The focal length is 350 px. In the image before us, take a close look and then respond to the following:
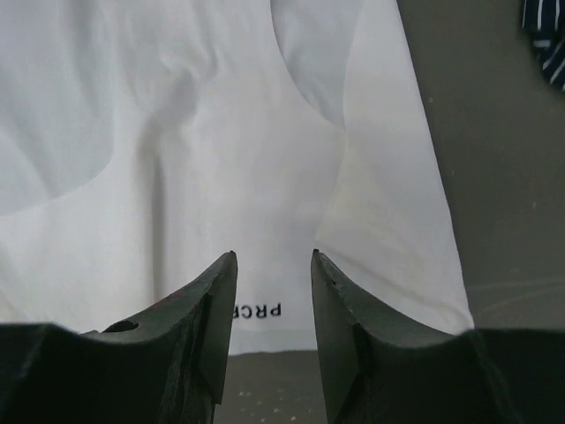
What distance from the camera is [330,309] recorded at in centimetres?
9.7

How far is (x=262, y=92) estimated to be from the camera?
6.71 inches

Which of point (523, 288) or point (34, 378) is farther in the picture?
point (523, 288)

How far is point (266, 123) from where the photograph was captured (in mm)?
174

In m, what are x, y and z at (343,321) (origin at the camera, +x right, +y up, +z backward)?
(0.014, -0.025, -0.081)

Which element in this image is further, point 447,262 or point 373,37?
point 447,262

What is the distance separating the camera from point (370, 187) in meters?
0.18

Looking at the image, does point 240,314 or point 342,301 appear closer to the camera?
point 342,301

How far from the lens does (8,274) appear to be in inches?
7.51

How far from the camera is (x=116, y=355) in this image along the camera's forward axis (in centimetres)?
4.2

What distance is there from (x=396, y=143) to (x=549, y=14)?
0.277 ft

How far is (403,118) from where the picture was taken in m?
0.17

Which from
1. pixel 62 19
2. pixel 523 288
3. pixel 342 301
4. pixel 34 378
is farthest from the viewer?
pixel 523 288

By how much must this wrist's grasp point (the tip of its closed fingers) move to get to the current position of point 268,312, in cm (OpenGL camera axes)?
(-0.4, -3.5, -4.6)

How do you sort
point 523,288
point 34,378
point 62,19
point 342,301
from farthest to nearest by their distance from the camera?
1. point 523,288
2. point 62,19
3. point 342,301
4. point 34,378

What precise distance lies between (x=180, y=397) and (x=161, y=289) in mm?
137

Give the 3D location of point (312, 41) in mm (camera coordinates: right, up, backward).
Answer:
(15, 84, -166)

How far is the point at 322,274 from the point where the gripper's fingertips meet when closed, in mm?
36

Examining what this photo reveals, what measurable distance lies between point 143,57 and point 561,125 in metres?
0.21

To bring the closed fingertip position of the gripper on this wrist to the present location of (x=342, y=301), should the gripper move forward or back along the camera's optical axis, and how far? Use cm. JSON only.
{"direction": "back", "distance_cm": 5.6}

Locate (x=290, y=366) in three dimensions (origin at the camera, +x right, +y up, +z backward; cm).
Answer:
(0.5, -8.9, -20.3)

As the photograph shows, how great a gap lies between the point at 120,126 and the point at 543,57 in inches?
8.23

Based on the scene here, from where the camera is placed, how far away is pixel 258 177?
0.18 m

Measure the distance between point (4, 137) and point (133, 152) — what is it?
2.63 inches

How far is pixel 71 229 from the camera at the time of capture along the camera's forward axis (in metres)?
0.18

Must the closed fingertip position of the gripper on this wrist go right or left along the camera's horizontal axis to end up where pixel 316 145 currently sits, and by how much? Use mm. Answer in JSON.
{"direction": "right", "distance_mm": 21}

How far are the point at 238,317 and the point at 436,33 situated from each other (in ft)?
0.59
